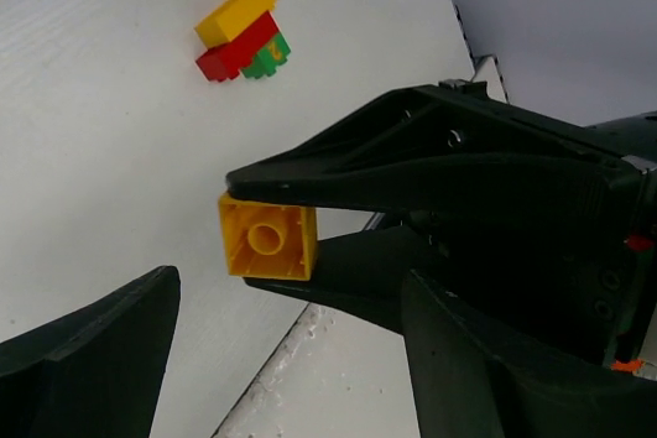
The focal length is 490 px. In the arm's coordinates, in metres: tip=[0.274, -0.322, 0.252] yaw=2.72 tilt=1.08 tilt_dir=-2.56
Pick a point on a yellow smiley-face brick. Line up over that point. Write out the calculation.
Yellow smiley-face brick: pixel (223, 26)
Where the gripper would land: (49, 237)
Offset right in the picture ≈ 0.106 m
Offset up in the picture ≈ 0.150 m
Picture right, in the arm's axes = (cos(yaw), sin(yaw)) = (cos(2.72), sin(2.72)) = (-0.912, 0.409)
Picture up, in the arm's axes = (-sin(yaw), cos(yaw)) = (-0.409, -0.912)
Move = offset right × picture right + offset up × picture up = 0.106 × (-0.912, 0.409) + 0.150 × (-0.409, -0.912) = (-0.158, -0.093) m
Goal = tip + move = (0.274, -0.322) + (-0.158, -0.093) = (0.116, -0.415) m
Length of the move = √((-0.158)² + (-0.093)²) = 0.183 m
Lined up to begin with (within 0.02 m)? 0.183 ≥ 0.02, so no
